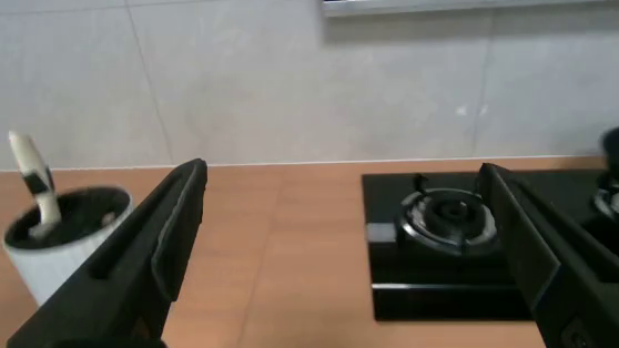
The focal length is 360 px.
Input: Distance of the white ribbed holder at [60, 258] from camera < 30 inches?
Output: yes
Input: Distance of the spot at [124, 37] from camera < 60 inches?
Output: yes
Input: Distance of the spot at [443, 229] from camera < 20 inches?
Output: no
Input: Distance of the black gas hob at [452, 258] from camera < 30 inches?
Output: yes
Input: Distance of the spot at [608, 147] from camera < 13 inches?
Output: no
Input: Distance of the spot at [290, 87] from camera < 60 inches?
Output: yes
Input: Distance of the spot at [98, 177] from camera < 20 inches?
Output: no
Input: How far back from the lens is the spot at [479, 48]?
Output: about 30 inches
